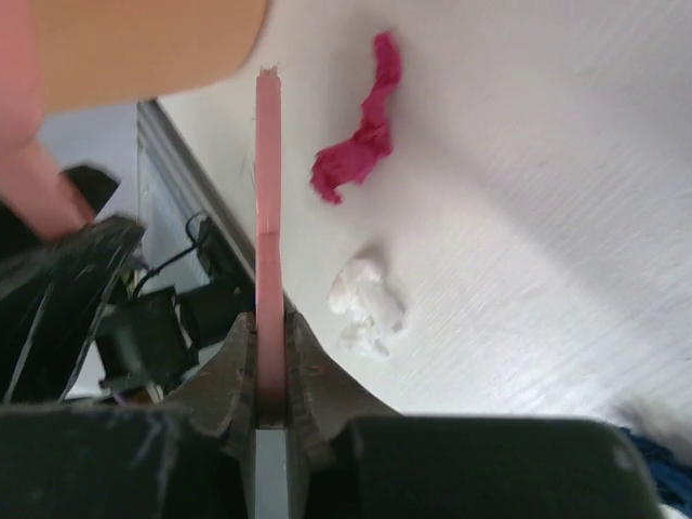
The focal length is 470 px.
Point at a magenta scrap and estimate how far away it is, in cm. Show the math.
Pixel: (363, 132)
Edge pixels: (330, 203), (400, 58)
Apparent span = sqrt((400 - 330)^2 + (203 - 58)^2) = 161 px
Real span: about 8.9 cm
Distance from the camera = focal length * real span / apparent span = 470 * 8.9 / 161 = 26.0 cm
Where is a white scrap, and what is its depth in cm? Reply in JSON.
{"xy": [369, 306], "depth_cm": 31.5}
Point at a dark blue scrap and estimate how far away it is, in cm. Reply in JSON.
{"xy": [679, 480], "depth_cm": 16.7}
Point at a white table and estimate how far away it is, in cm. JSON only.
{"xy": [555, 216], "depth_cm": 19.2}
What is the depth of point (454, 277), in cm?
24.6
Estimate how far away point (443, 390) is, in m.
0.28
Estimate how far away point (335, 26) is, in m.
0.27
